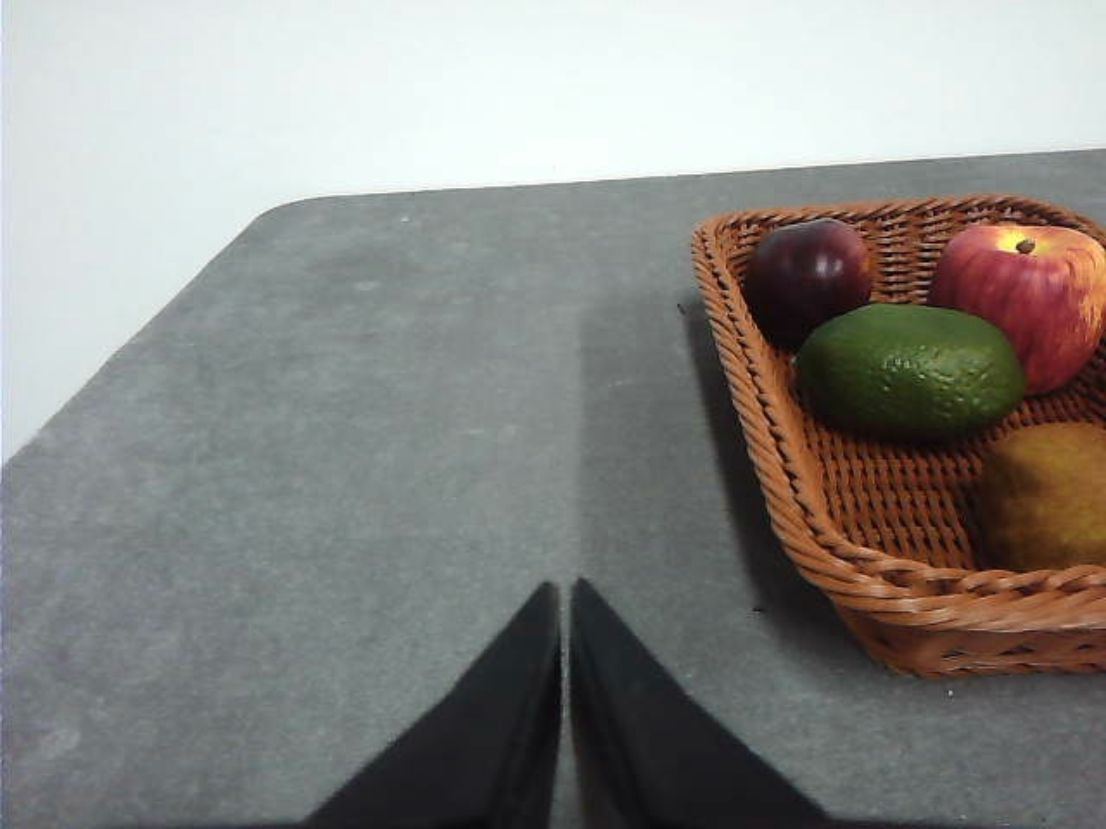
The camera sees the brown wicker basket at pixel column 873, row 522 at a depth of 0.29 m.
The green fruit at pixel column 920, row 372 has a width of 0.05 m.
